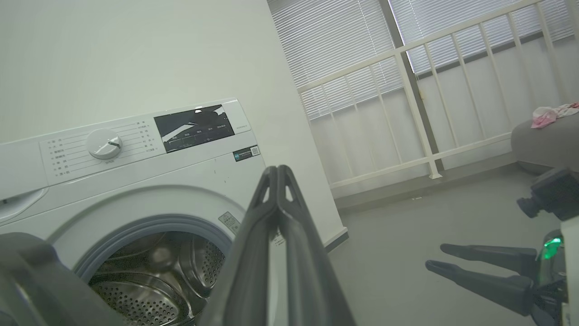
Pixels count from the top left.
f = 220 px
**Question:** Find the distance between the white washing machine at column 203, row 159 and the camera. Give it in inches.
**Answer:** Roughly 19.1 in from the viewpoint.

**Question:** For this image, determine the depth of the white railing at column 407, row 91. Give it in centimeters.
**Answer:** About 162.3 cm from the camera.

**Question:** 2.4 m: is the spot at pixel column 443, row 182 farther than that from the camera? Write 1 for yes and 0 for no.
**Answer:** 0

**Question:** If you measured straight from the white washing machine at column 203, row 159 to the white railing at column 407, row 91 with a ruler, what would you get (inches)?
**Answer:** Roughly 64.2 in in a straight line.

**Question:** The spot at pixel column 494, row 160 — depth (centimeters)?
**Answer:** It's roughly 160.1 cm from the lens.

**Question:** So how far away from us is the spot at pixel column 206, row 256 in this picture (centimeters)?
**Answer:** Close to 81.3 cm.

